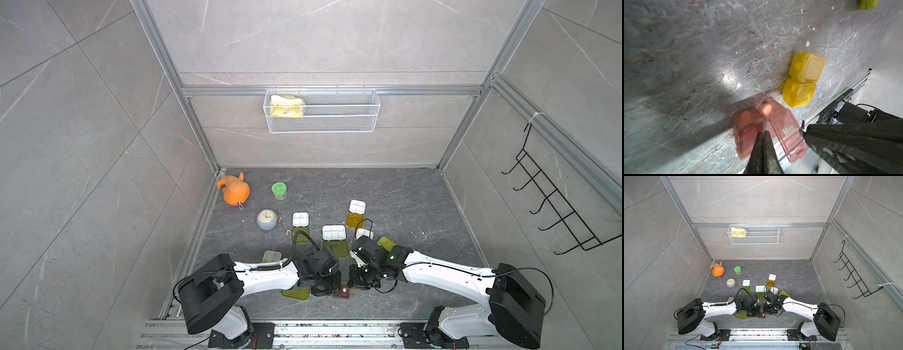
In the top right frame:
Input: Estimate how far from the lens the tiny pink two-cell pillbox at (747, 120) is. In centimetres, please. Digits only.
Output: 8.8
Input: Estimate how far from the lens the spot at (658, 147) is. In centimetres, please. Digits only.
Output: 7.0
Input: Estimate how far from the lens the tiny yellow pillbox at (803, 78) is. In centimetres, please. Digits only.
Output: 10.2
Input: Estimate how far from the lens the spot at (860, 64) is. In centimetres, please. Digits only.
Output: 29.9
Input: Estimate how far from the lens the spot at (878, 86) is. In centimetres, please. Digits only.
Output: 43.6
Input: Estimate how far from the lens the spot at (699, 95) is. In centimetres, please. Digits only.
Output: 7.2
